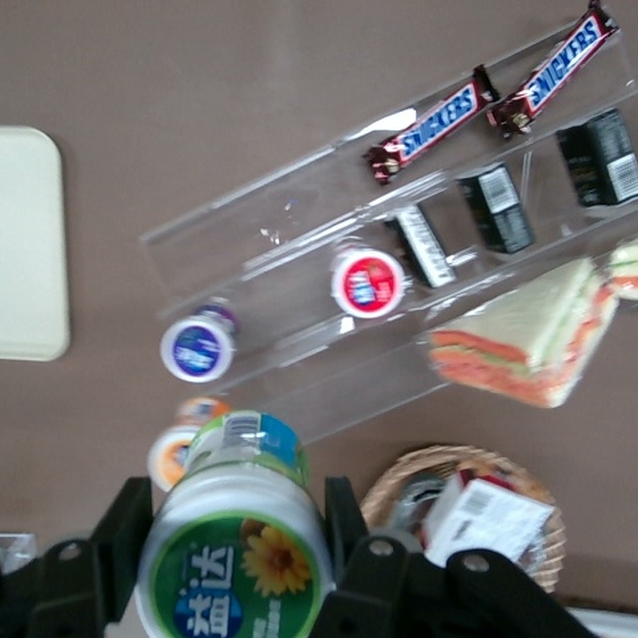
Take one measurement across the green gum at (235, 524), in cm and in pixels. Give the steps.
Physical size ≈ 4.6 cm
Opposite edges: (153, 524), (322, 524)
Apparent size = 322 − 153 = 169 px
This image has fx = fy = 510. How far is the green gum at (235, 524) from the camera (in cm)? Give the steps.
Depth = focal length × physical size ÷ apparent size = 510 × 4.6 ÷ 169 = 13.9 cm
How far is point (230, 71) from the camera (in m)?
0.541
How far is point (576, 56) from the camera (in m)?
0.476
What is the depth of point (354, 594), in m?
0.084
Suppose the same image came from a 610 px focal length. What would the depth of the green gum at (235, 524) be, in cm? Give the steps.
Depth = focal length × physical size ÷ apparent size = 610 × 4.6 ÷ 169 = 16.6 cm
